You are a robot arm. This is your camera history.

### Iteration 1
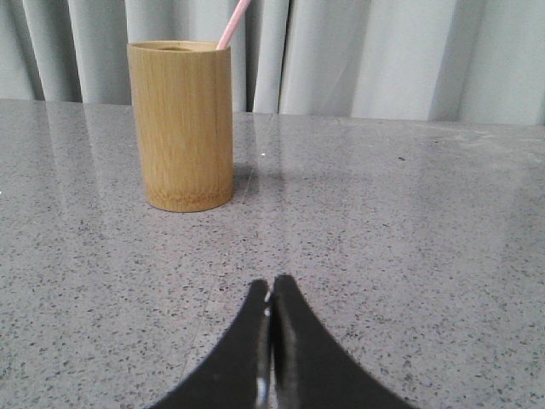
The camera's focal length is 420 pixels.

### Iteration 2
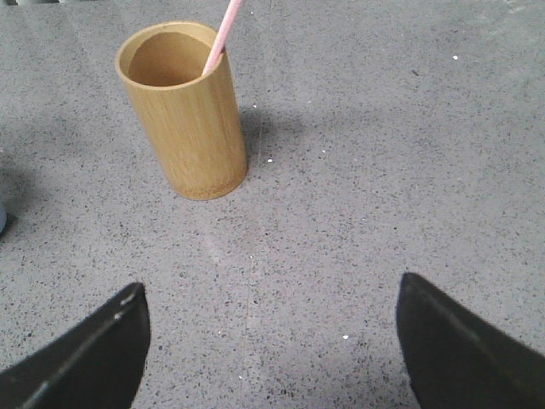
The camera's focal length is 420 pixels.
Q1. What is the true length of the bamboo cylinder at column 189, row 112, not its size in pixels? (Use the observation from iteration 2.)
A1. It's about 146 mm long.

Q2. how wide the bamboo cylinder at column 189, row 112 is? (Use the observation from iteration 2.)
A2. 74 mm

